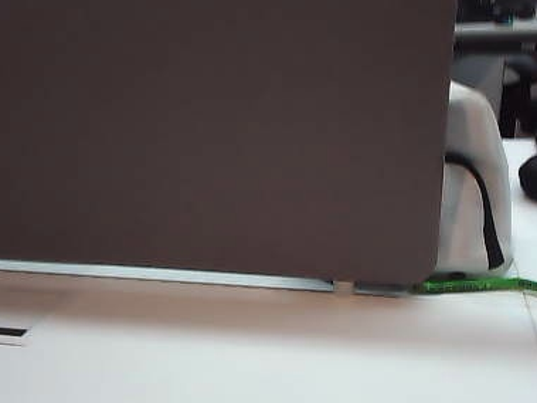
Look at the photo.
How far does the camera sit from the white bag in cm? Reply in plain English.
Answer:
Approximately 75.2 cm.
